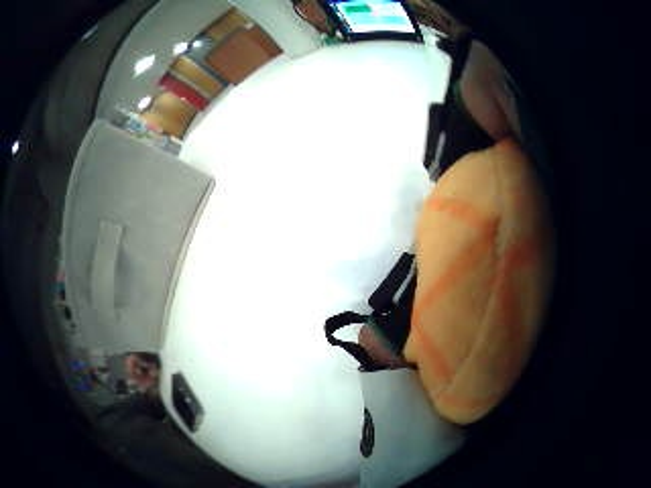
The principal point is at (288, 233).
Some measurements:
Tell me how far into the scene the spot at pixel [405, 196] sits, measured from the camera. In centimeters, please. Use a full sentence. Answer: Looking through the camera, the spot at pixel [405, 196] is about 7.1 cm away.
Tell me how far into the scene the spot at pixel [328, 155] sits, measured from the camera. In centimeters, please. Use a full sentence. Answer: Looking through the camera, the spot at pixel [328, 155] is about 10.5 cm away.
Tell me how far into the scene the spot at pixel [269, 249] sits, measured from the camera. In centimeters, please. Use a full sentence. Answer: Looking through the camera, the spot at pixel [269, 249] is about 11.4 cm away.
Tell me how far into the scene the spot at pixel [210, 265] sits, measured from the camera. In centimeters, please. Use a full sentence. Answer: Looking through the camera, the spot at pixel [210, 265] is about 15.0 cm away.
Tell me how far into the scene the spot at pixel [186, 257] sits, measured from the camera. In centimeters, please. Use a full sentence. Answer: Looking through the camera, the spot at pixel [186, 257] is about 18.7 cm away.
